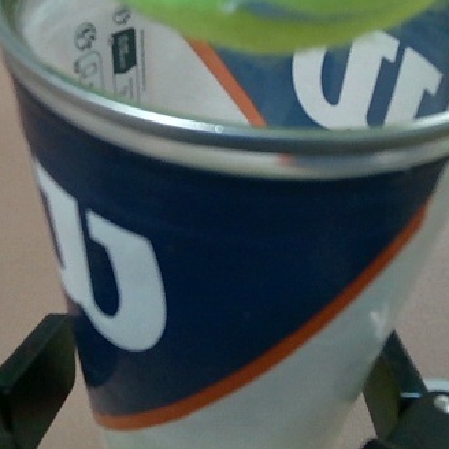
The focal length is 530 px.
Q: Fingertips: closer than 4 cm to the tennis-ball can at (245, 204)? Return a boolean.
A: false
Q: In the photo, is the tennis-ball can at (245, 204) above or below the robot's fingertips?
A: above
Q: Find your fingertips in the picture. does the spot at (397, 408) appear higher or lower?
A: lower
